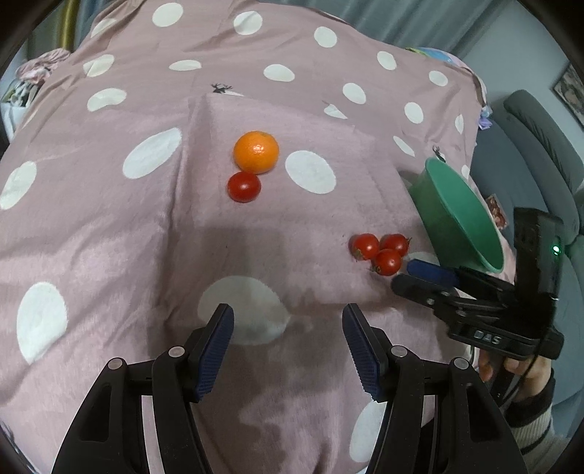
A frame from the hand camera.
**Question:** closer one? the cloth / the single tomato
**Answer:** the cloth

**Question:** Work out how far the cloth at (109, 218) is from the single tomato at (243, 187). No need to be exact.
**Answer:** 5 inches

